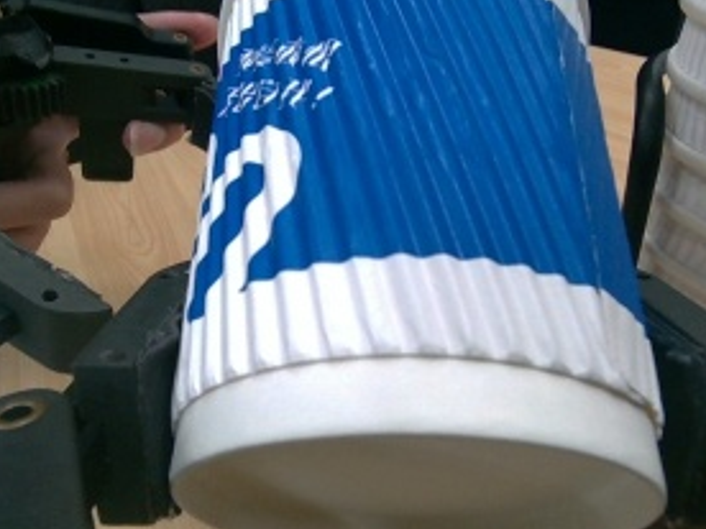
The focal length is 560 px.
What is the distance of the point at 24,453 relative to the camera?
0.056 metres

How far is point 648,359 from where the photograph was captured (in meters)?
0.064

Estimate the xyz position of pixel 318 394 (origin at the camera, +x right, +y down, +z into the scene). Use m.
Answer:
(-0.003, 0.012, 0.053)

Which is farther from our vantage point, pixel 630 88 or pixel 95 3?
pixel 95 3

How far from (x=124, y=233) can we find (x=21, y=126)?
0.674ft

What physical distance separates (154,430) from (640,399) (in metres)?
0.056

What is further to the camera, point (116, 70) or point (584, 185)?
point (116, 70)

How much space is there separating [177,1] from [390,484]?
1228 mm

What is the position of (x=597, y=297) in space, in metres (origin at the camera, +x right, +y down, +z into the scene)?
(0.027, 0.004, 0.061)

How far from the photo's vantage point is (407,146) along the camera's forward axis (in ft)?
0.207

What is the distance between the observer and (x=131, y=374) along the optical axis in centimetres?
6.5

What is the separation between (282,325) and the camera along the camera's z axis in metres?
0.057

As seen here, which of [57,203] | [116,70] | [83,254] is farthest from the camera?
[83,254]

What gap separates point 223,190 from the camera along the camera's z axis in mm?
71

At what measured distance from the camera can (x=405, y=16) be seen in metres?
0.071

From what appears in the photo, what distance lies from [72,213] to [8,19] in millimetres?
259

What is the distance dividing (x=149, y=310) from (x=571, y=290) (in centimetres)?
5.5

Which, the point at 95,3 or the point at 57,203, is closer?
the point at 57,203

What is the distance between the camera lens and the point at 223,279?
0.065 meters

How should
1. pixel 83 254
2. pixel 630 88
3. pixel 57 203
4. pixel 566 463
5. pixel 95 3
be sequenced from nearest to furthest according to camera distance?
pixel 566 463, pixel 57 203, pixel 83 254, pixel 630 88, pixel 95 3

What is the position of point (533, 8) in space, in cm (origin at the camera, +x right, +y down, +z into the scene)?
(2.5, -3.5, 7.5)

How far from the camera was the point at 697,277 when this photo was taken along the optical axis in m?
0.140

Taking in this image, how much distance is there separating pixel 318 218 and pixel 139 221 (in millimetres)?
348
